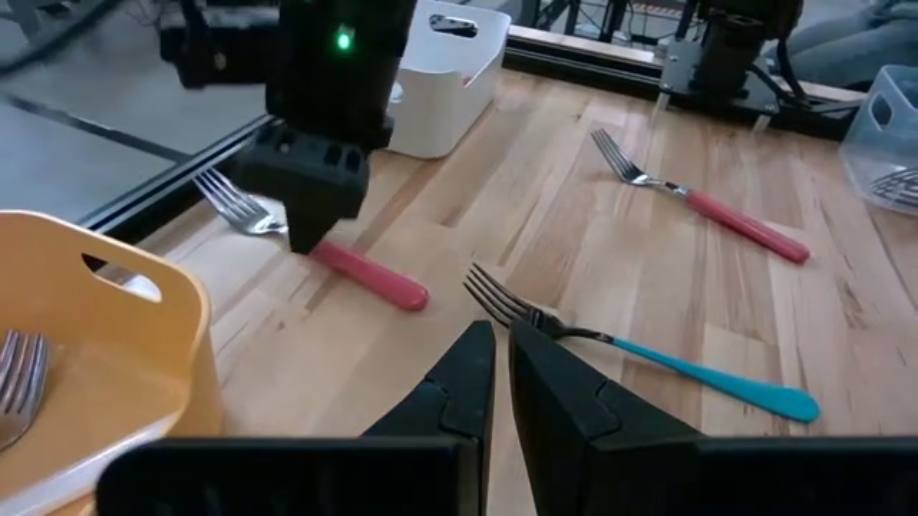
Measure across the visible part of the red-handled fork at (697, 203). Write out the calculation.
Physical size ≈ 19.7 cm
Edge pixels: (597, 145), (800, 263)
Size in pixels = √((800 - 597)² + (263 - 145)²) = 235 px
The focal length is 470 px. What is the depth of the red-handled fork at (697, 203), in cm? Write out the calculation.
Depth = focal length · physical size / size in pixels = 470 · 19.7 / 235 = 39.4 cm
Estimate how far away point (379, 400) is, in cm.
23.4
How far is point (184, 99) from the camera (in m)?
2.390
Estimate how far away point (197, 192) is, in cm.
33.8
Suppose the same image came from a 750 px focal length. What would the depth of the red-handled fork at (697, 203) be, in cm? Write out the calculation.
Depth = focal length · physical size / size in pixels = 750 · 19.7 / 235 = 62.9 cm
